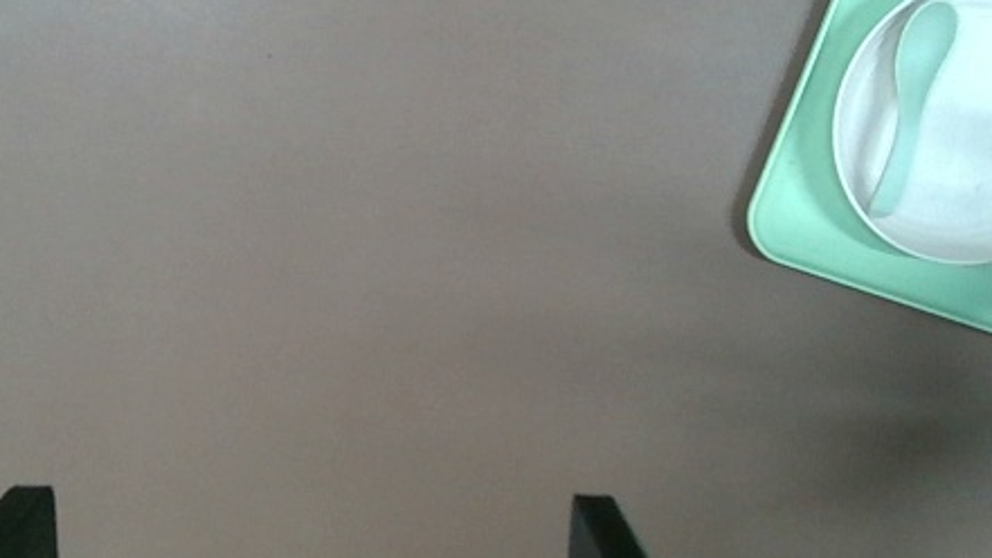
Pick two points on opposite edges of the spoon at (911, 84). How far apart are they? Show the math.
Actual size ~ 15.1 cm
Edge pixels: (869, 214), (939, 0)
Apparent size = sqrt((939 - 869)**2 + (214 - 0)**2) = 225 px
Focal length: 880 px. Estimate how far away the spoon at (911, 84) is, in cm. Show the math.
Depth = focal length * actual size / apparent size = 880 * 15.1 / 225 = 59.1 cm
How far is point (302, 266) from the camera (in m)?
0.637
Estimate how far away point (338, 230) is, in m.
0.633
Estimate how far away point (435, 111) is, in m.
0.618
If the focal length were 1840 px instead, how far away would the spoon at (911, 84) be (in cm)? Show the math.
Depth = focal length * actual size / apparent size = 1840 * 15.1 / 225 = 123.5 cm
